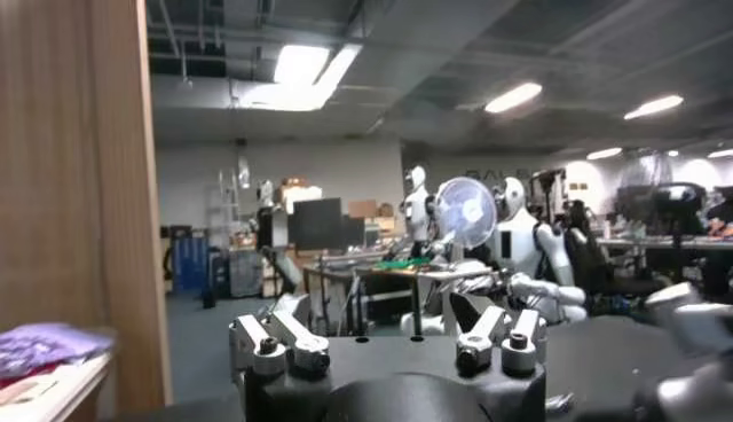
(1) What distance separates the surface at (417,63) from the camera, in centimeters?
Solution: Approximately 469.1 centimeters.
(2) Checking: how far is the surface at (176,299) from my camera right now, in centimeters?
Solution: About 603.8 centimeters from the camera.
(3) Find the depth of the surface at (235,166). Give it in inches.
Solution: It's about 286.1 inches away.
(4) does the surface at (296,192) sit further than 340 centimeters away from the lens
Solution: yes
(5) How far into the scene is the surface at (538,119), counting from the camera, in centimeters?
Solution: Looks like 670.4 centimeters.
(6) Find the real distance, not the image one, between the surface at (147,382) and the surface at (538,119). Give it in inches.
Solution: That's roughly 279.8 inches.
